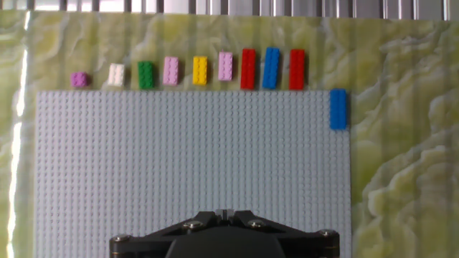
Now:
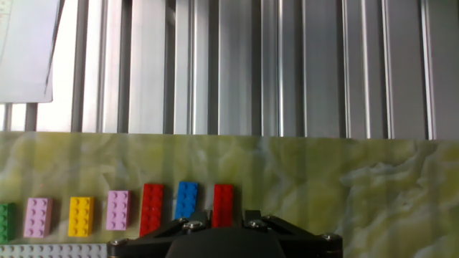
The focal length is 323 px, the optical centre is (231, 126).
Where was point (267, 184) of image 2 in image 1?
[327, 51]
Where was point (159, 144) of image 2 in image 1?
[250, 23]
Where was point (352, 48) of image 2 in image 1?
out of view
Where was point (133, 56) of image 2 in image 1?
out of view
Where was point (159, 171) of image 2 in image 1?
[250, 43]
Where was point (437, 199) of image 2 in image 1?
[448, 63]
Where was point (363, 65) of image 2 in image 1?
out of view
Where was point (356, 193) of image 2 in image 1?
[390, 57]
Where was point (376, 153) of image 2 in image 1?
[406, 29]
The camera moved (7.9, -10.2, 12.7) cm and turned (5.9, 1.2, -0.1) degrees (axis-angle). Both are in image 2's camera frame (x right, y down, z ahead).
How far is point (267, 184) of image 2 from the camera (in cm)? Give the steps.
Same point in image 1: (327, 51)
Lens distortion: small
Without the rotation = (327, 51) rotated by (-5.9, -1.2, 0.1) degrees = (318, 86)
Disparity in y = 86 - 184 = -98 px
Pixels from centre = 86 - 126 = -40 px
Depth = (focal length * move down - pixels from centre * move ahead) / disparity = (323 * (-10.2) - (-40) * 12.7) / (-98) = (-3294.6 - (-508)) / (-98) = -2786.6 / (-98) = 28.4 cm
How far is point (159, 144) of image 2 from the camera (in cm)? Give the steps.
Same point in image 1: (250, 23)
Lens distortion: small
Without the rotation = (250, 23) rotated by (-5.9, -1.2, 0.1) degrees = (243, 59)
Disparity in y = 59 - 144 = -85 px
Pixels from centre = 59 - 126 = -67 px
Depth = (focal length * move down - pixels from centre * move ahead) / disparity = (323 * (-10.2) - (-67) * 12.7) / (-85) = (-3294.6 - (-850.9)) / (-85) = -2443.7 / (-85) = 28.7 cm
